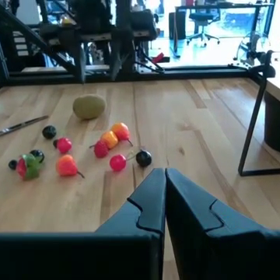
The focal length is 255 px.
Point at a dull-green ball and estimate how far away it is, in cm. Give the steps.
Location: (89, 107)
Edges: (73, 109), (105, 104)
Span in the image = sqrt((105 - 73)^2 + (109 - 104)^2) = 32 px
Actual span ≈ 6.7 cm
Distance = focal length * actual span / span in the image = 255 * 6.7 / 32 = 53.4 cm
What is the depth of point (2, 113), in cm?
57.1
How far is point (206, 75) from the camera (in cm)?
75.3
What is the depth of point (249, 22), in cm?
406.1
